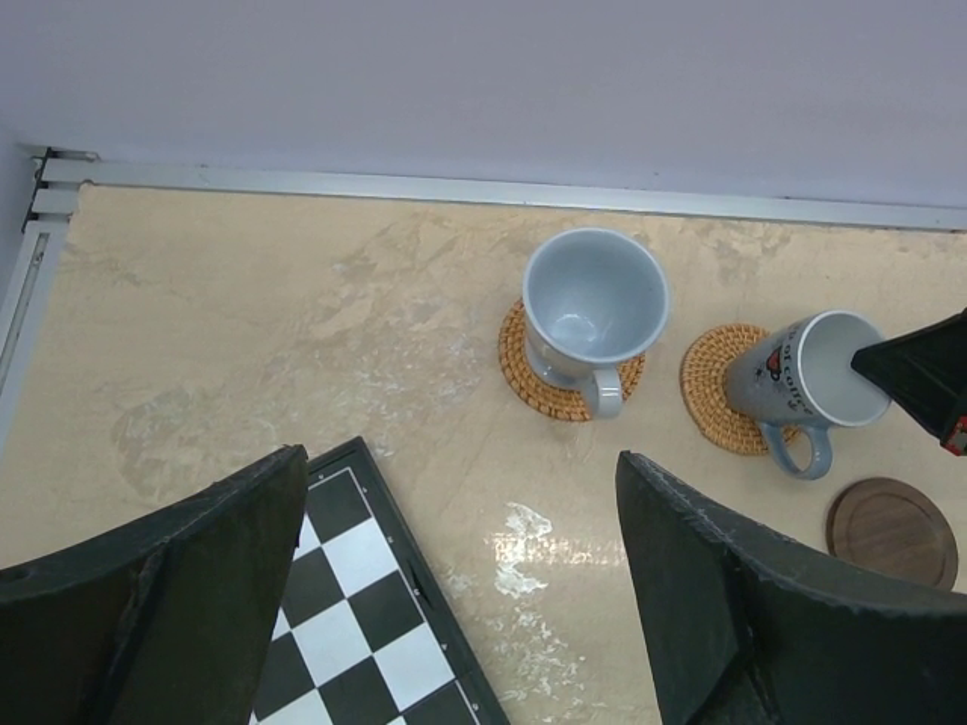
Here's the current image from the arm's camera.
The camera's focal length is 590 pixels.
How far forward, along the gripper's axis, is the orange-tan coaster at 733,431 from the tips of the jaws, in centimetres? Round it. 16 cm
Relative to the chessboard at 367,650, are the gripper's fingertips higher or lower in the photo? Higher
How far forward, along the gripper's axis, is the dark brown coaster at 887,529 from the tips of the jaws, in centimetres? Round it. 10 cm
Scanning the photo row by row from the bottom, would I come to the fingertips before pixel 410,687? No
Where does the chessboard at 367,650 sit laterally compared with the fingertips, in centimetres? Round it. Left by 7 cm
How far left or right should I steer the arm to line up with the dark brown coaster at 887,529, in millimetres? Right by 281 mm
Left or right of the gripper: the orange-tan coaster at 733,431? Right
